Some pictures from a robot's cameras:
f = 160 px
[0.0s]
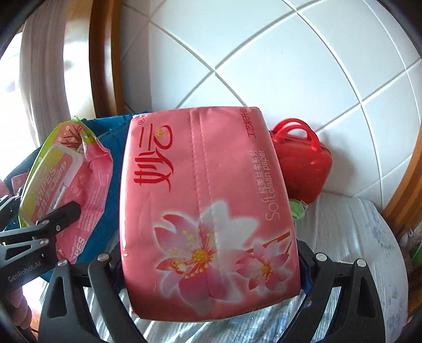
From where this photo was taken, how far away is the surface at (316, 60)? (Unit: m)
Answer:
0.354 meters
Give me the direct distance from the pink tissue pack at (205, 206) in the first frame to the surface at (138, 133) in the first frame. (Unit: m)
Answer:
0.063 meters
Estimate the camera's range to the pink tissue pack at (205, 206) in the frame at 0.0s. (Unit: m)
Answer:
0.080 meters
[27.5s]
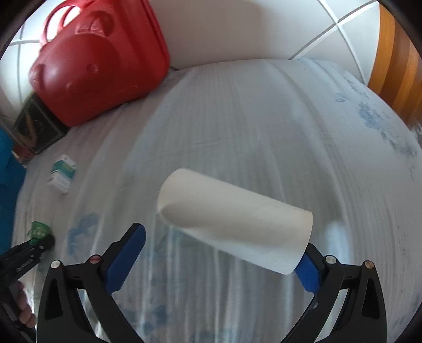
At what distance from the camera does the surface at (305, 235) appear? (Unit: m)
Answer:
0.075 meters
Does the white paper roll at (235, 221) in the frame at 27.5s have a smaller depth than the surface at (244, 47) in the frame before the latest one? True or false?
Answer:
true
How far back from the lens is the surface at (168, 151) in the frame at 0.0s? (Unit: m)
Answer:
0.090 meters
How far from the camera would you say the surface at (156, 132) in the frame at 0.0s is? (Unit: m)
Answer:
0.095 meters
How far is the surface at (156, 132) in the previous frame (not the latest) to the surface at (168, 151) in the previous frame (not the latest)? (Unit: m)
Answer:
0.016 meters
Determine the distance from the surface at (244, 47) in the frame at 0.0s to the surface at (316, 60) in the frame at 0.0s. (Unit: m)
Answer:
0.257 meters
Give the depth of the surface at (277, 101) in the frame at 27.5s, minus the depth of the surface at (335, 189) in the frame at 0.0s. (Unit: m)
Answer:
-0.397 meters
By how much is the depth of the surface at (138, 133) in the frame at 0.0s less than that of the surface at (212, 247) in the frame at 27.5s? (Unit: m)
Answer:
0.026 meters
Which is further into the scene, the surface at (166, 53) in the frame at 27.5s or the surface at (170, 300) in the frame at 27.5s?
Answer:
the surface at (166, 53) in the frame at 27.5s
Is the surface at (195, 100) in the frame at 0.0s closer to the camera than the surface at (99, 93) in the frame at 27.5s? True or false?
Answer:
false
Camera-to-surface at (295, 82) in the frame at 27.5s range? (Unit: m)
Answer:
0.211 meters
